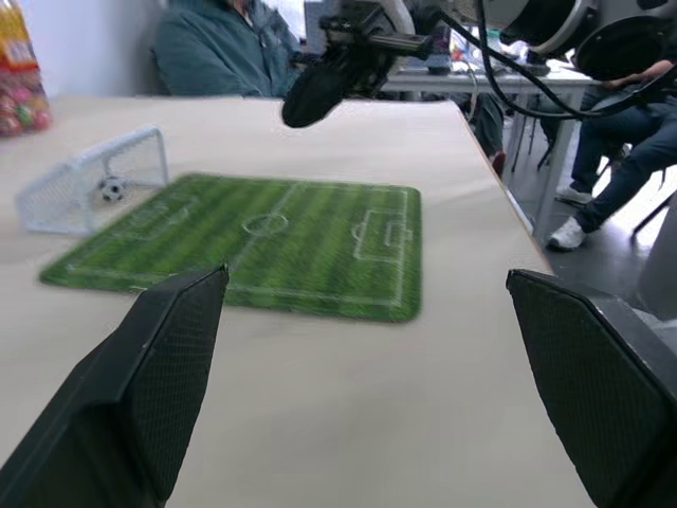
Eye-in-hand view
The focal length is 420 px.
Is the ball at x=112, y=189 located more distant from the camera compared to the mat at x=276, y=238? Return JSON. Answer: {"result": true}
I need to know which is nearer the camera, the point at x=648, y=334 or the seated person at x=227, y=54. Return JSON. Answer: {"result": "point at x=648, y=334"}
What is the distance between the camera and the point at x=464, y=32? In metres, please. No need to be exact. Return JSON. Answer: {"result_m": 0.33}
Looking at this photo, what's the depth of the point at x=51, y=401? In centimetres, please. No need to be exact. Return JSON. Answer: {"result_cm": 6}
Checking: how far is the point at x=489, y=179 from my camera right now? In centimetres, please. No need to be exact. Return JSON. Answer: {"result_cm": 40}
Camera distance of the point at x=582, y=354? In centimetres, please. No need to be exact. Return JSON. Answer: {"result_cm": 7}
